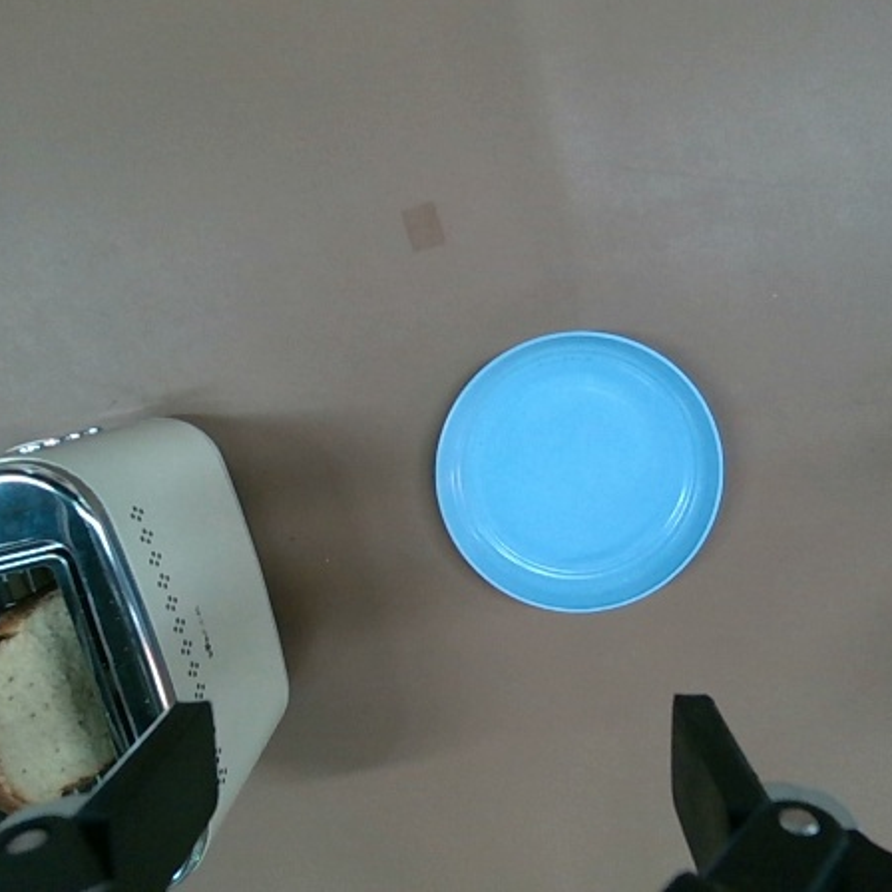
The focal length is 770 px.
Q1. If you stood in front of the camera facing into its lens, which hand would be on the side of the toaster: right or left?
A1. right

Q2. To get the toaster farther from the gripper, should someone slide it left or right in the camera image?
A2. left

